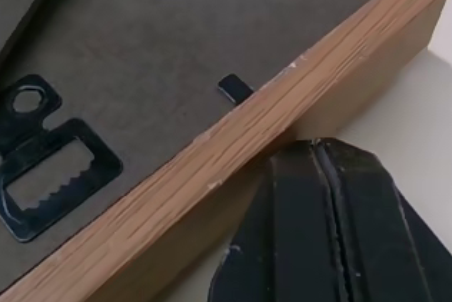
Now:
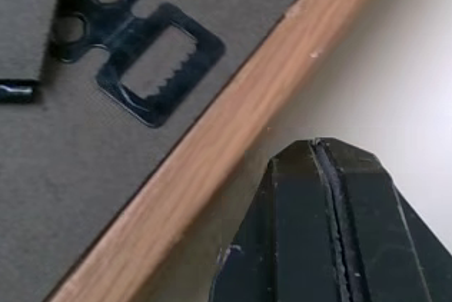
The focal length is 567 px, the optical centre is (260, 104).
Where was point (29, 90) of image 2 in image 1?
moved
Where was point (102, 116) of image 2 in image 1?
moved
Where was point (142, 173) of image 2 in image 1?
moved
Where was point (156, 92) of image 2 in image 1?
moved
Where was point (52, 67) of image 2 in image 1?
moved
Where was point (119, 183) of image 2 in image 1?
moved
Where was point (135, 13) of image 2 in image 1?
moved
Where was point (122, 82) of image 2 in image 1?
moved
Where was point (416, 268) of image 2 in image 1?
on the gripper
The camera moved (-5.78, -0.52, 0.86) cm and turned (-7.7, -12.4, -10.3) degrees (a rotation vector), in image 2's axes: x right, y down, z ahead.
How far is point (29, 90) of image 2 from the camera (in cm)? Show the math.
In image 1: it moved, so can't triangulate
Depth ≈ 9.4 cm
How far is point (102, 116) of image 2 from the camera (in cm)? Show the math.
In image 1: it moved, so can't triangulate
Depth ≈ 9.3 cm
